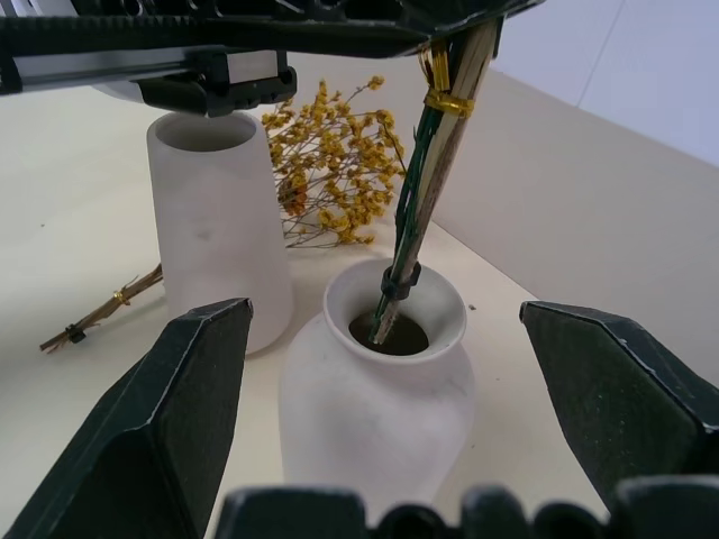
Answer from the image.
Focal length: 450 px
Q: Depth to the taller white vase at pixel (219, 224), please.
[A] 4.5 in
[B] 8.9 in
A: B
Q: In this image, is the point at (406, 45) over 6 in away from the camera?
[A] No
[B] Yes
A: A
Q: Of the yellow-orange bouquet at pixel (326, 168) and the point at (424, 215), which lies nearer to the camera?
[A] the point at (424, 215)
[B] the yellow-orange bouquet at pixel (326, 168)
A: A
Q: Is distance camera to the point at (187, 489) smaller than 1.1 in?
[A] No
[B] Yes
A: A
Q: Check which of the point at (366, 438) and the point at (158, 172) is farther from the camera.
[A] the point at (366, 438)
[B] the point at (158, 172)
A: B
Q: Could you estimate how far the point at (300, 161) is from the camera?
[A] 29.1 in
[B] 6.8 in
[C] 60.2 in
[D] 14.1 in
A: D
